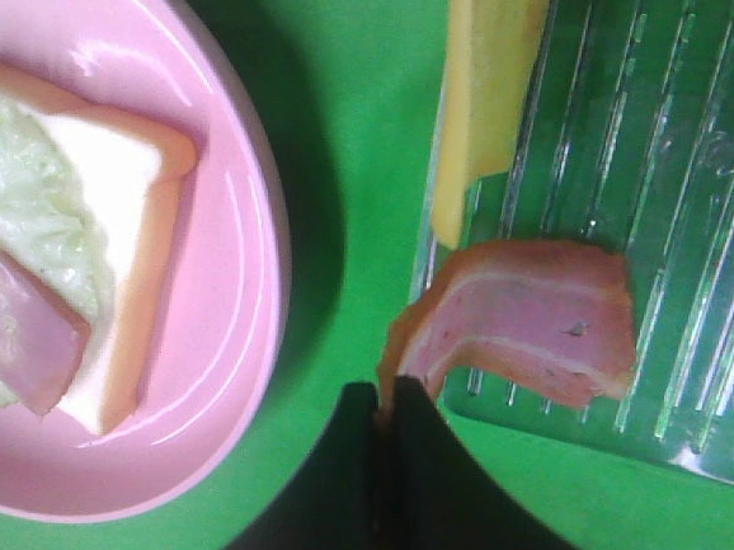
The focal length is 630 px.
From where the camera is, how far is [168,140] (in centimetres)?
18.9

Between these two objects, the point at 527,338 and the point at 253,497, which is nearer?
the point at 527,338

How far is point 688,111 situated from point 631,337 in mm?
63

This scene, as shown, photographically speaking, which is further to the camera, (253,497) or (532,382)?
(253,497)

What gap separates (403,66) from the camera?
0.180m

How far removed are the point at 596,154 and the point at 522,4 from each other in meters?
0.046

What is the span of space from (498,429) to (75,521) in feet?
0.487

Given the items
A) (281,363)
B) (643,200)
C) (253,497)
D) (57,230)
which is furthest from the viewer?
(253,497)

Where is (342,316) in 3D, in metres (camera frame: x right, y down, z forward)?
(-0.008, 0.014, 0.209)

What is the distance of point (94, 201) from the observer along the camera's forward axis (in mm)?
192

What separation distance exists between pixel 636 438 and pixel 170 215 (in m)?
0.160

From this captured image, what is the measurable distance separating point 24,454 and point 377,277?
0.155 meters

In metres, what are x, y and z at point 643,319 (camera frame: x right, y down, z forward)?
(0.079, 0.013, 0.183)

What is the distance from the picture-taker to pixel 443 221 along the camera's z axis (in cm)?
10.3

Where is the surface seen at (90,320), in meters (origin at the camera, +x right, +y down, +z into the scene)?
(-0.087, 0.014, 0.202)

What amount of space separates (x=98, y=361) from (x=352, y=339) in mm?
83

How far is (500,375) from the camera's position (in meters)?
0.197

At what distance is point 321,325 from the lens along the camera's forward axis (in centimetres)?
21.3

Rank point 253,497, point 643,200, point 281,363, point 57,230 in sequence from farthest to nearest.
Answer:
1. point 253,497
2. point 281,363
3. point 57,230
4. point 643,200

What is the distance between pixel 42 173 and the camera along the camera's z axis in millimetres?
190

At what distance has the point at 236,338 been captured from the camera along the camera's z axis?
208mm

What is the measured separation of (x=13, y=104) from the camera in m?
0.188

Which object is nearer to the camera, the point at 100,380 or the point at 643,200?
the point at 643,200
